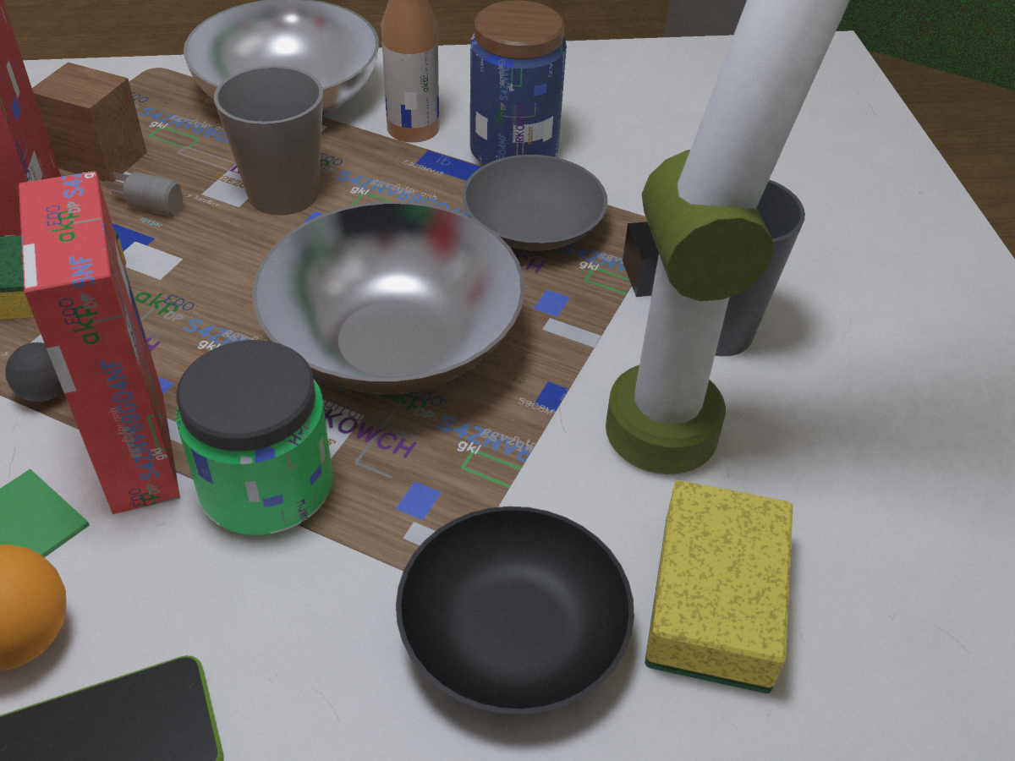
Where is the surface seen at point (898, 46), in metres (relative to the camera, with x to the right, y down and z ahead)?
(1.074, -0.919, 2.908)

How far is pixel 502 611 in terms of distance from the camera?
24.16 inches

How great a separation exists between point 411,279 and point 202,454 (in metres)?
0.256

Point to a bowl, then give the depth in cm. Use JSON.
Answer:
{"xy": [514, 610], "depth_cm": 61.5}

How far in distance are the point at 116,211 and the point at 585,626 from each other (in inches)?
20.70

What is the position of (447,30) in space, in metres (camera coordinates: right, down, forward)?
(-0.169, -0.976, 2.955)

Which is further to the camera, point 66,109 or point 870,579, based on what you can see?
point 66,109

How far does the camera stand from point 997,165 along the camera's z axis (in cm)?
258.9

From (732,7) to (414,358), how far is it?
1976mm

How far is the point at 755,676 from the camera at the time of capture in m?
0.578

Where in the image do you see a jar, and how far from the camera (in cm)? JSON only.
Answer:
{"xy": [516, 80], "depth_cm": 84.6}

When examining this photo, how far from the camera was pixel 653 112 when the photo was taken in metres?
0.993

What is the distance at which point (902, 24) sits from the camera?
286.7cm

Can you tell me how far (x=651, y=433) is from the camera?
2.205 feet

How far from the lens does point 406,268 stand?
80.2 centimetres

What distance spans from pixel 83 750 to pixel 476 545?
0.777 ft

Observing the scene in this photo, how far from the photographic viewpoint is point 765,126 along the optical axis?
52.0 cm

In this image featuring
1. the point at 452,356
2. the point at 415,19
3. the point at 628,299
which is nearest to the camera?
the point at 452,356

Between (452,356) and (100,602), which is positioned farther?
(452,356)
